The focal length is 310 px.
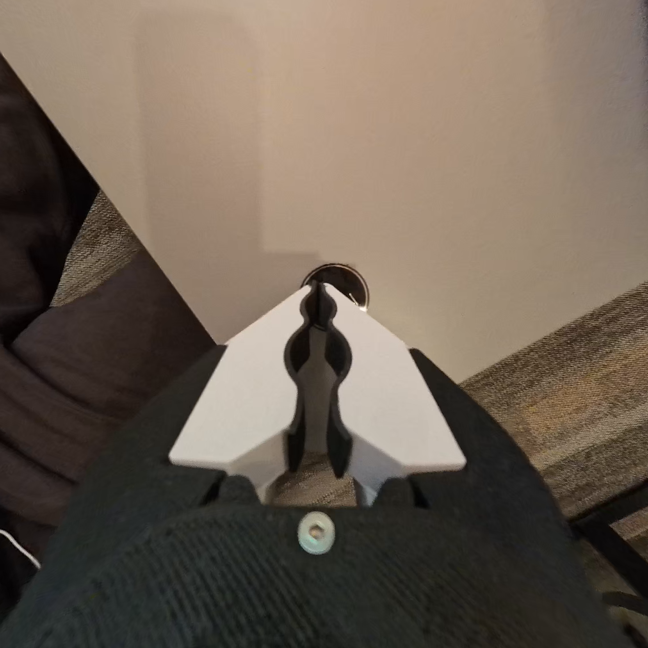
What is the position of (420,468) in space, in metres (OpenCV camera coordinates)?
(0.019, 0.029, 0.064)

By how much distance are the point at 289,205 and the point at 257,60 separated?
0.058 metres

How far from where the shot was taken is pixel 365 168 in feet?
0.487

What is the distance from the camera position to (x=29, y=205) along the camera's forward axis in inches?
14.73

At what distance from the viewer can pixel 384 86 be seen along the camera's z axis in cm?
13.4

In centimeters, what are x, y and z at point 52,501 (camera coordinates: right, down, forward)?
(-23.8, 15.5, 27.7)

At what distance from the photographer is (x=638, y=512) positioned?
3.752 ft

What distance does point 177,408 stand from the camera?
0.075m

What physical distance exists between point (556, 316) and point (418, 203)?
0.100 m

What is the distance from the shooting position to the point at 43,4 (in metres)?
0.117

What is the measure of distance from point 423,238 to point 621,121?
0.322 ft

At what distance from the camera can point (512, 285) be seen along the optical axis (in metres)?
0.173

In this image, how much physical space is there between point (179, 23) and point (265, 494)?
17.5 cm

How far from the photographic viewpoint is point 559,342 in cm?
95.8

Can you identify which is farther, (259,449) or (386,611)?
(259,449)

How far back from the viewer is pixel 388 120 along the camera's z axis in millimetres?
140

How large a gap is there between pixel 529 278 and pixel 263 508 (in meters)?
0.178

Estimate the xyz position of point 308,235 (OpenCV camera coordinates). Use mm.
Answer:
(-8, -45, 157)
